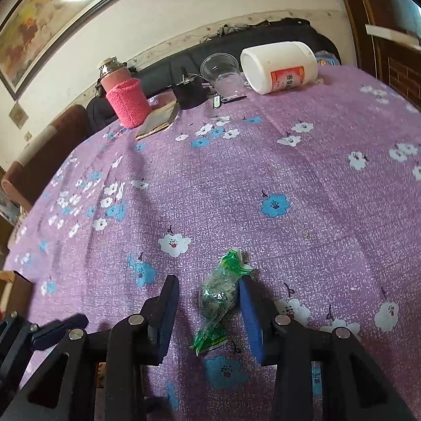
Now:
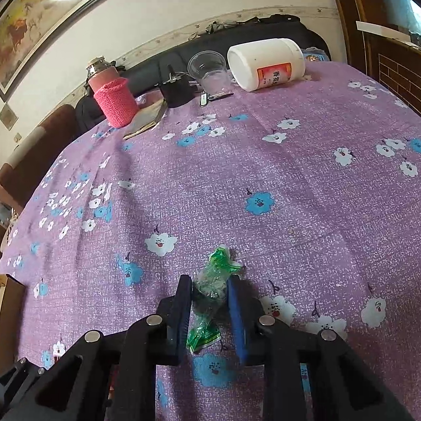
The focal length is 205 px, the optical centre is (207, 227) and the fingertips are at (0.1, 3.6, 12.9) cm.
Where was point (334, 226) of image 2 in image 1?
[349, 229]
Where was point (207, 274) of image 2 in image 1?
[216, 276]
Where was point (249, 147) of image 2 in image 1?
[264, 149]
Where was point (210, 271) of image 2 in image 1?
[220, 273]
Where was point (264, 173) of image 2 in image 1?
[279, 176]
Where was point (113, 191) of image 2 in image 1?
[126, 191]
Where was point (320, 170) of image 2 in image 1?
[335, 174]
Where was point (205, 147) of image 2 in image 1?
[219, 149]
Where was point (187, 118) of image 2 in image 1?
[200, 120]
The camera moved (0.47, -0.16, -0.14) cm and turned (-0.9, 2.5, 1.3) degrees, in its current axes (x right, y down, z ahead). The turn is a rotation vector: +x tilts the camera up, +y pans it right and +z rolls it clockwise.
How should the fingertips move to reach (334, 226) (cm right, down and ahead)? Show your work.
In image 1: (349, 229)
Lens distortion: too large to triangulate
Depth by eye: about 12.2 cm
Right of the camera: about 8.8 cm
Down from the camera: about -0.1 cm
Offset = (right, down, depth) - fingertips = (8.8, -0.1, 12.2) - (0.1, 3.6, 12.9) = (8.7, -3.7, -0.7) cm
If I closed now, would that point be between the fingertips? no
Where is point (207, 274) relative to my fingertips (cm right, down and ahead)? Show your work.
In image 1: (216, 276)
Lens distortion: small
With the camera's turn undone = (216, 276) rotated by (0.9, -2.5, -1.3) degrees = (208, 272)
Shift in y = 272 - 274 = -2 px, too small to triangulate
Depth by eye: about 13.5 cm
Right of the camera = (x - centre x) * depth / focal length = (207 - 207) * 13.5 / 205 = 0.0 cm
Down from the camera = (y - centre y) * depth / focal length = (274 - 227) * 13.5 / 205 = 3.1 cm
Offset = (right, down, depth) - fingertips = (0.0, 3.1, 13.5) - (0.1, 3.6, 12.9) = (-0.1, -0.5, 0.6) cm
If I closed now, would that point be between the fingertips? maybe
